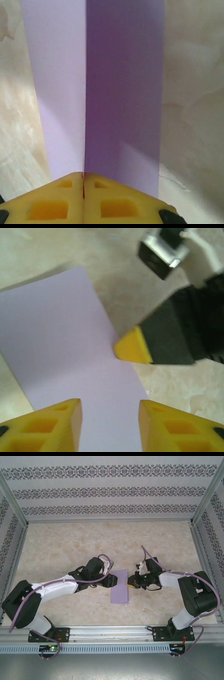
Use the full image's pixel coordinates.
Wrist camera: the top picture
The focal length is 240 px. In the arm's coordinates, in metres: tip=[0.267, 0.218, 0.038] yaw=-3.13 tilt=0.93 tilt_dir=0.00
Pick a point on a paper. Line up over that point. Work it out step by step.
Paper: at (123, 69)
Going straight down, the gripper lands at: (116, 165)
Error right in the picture ~ -0.005 m, ignoring height (the point only appears right of the landing spot because of the viewpoint)
Error up in the picture ~ 0.042 m
Picture right, in the arm's axes = (cos(yaw), sin(yaw)) = (cos(-3.13), sin(-3.13)) = (-1.000, -0.012)
Picture up, in the arm's axes = (-sin(yaw), cos(yaw)) = (0.012, -1.000)
Move = error right * picture right + error up * picture up = -0.005 * (-1.000, -0.012) + 0.042 * (0.012, -1.000) = (0.006, -0.042) m
Target = tip + move = (0.267, 0.218) + (0.006, -0.042) = (0.273, 0.176) m
Distance to move = sqrt(0.006**2 + (-0.042)**2) = 0.042 m
Already lined up (within 0.02 m)? 0.042 >= 0.02, so no
